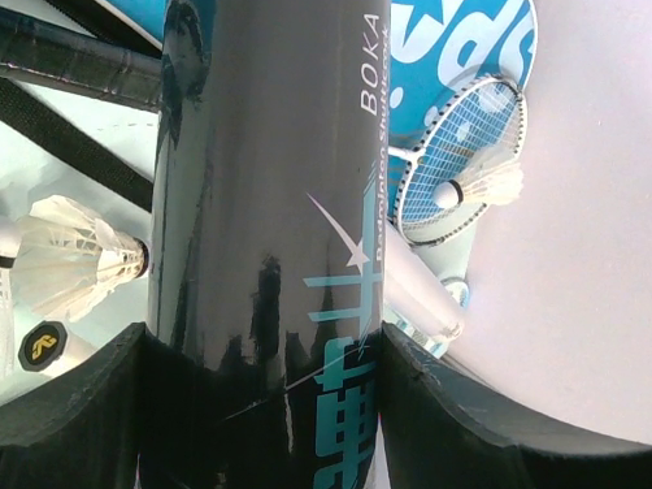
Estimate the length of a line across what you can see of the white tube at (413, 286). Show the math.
Actual span ≈ 5.8 cm
Edges: (390, 307), (430, 272)
Span in pixels = √((430 − 390)² + (307 − 272)²) = 53 px
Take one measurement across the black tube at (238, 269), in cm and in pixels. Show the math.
Actual span ≈ 5.7 cm
Edges: (152, 266), (381, 276)
Span in pixels = √((381 − 152)² + (276 − 266)²) = 229 px
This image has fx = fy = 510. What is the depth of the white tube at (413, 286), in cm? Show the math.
Distance from the camera = focal length × actual span / span in pixels = 510 × 5.8 / 53 = 55.8 cm
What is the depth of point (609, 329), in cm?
67.4
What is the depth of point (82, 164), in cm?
27.8
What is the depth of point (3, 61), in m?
0.19
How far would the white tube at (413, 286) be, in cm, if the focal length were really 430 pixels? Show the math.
Distance from the camera = focal length × actual span / span in pixels = 430 × 5.8 / 53 = 47.1 cm
